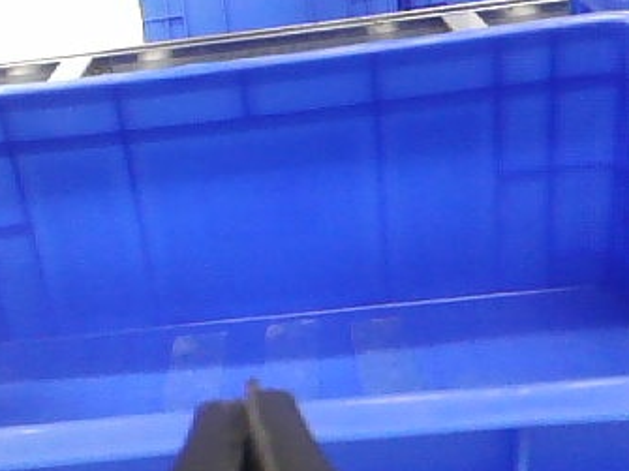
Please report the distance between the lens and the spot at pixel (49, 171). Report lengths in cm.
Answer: Approximately 50.7 centimetres.
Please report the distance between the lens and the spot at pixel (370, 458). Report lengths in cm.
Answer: Approximately 21.8 centimetres.
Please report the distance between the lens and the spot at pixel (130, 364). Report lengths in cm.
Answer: Approximately 52.6 centimetres.
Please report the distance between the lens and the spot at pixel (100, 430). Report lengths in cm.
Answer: Approximately 21.6 centimetres.
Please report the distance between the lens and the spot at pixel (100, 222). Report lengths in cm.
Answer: Approximately 52.2 centimetres.
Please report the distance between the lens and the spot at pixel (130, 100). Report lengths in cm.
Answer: Approximately 49.2 centimetres.
